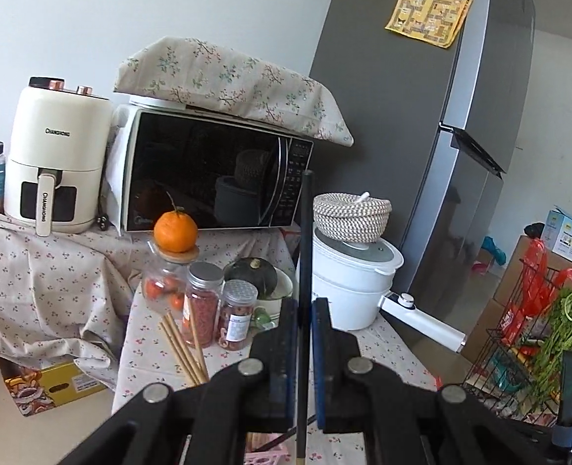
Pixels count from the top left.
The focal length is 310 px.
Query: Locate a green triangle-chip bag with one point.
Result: No green triangle-chip bag in view.
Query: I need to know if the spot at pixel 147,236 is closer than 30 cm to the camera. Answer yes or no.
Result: No.
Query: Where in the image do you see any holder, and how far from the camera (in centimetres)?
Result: 263,464, 26.1 cm
